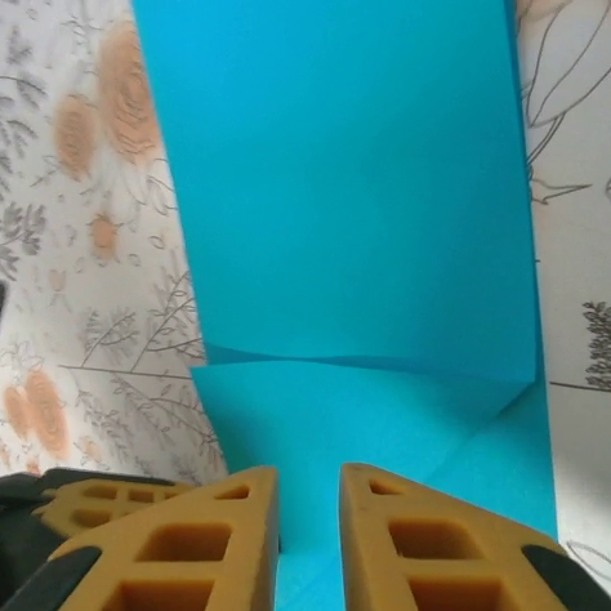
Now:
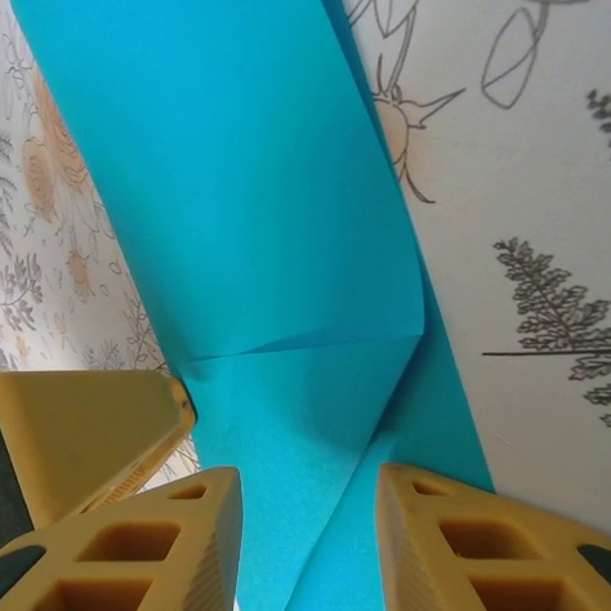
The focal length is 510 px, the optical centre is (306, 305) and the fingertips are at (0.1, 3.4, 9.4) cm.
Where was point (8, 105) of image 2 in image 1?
[54, 54]
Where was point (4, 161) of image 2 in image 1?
[27, 106]
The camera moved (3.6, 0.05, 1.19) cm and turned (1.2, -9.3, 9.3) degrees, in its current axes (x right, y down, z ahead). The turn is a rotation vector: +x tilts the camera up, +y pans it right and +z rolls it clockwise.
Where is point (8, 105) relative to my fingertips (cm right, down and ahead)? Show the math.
In image 1: (54, 54)
Lens distortion: small
Corrected for the turn = (54, 54) rotated by (-1.2, 9.3, -9.3) degrees = (119, 118)
Parallax in x = 119 - 8 = 111 px
Pixels from centre = 119 - 306 = -187 px
Depth = (focal length · move right - pixels from centre · move ahead) / parallax = (510 · 3.6 - (-187) · 1.19) / 111 = (1836 - (-222.53)) / 111 = 2058.53 / 111 = 18.5 cm
Right of the camera ≈ -10.9 cm
Down from the camera ≈ -7.4 cm
From the fingertips = (right, down, depth) - fingertips = (-10.9, -7.4, 18.5) - (0.1, 3.4, 9.4) = (-11.0, -10.8, 9.1) cm
If I closed now, would that point be between the fingertips? no
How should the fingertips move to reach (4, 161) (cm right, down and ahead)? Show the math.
In image 1: (27, 106)
Lens distortion: small
Corrected for the turn = (27, 106) rotated by (-1.2, 9.3, -9.3) degrees = (103, 170)
Parallax in x = 103 - 4 = 99 px
Pixels from centre = 103 - 306 = -203 px
Depth = (focal length · move right - pixels from centre · move ahead) / parallax = (510 · 3.6 - (-203) · 1.19) / 99 = (1836 - (-241.57)) / 99 = 2077.57 / 99 = 21.0 cm
Right of the camera ≈ -12.6 cm
Down from the camera ≈ -6.0 cm
From the fingertips = (right, down, depth) - fingertips = (-12.6, -6.0, 21.0) - (0.1, 3.4, 9.4) = (-12.7, -9.4, 11.6) cm
If I closed now, would that point be between the fingertips? no
